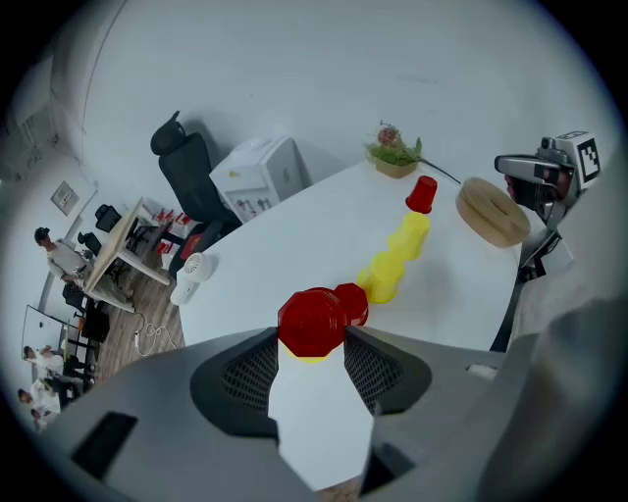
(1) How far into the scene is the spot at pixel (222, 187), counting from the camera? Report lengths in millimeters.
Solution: approximately 575 millimetres
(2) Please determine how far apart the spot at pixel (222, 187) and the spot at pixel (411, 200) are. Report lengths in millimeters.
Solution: approximately 717 millimetres
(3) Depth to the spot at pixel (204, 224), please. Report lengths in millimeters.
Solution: approximately 845 millimetres
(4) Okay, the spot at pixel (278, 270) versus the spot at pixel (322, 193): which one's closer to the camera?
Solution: the spot at pixel (278, 270)
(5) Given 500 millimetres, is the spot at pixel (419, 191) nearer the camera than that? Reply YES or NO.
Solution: YES
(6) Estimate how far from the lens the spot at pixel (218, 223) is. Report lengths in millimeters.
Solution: approximately 801 millimetres
